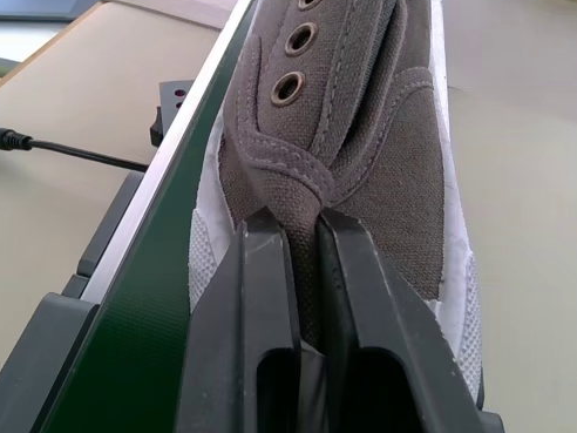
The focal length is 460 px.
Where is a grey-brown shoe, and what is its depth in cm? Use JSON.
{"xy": [331, 122], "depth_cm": 10.3}
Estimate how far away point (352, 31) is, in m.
0.106
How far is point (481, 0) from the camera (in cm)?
37.9
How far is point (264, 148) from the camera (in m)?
0.102
